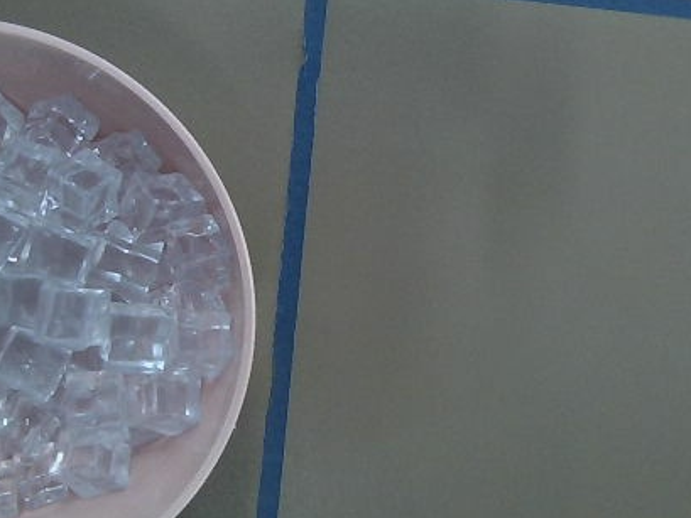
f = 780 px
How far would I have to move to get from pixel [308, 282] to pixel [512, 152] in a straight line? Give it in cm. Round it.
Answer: 11 cm
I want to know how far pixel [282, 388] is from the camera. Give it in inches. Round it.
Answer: 14 in
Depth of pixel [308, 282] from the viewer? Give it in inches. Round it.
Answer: 14 in
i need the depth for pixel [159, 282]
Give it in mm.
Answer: 312 mm
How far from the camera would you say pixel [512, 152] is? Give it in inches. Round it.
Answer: 15 in
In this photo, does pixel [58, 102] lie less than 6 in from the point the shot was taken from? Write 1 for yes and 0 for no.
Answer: 0
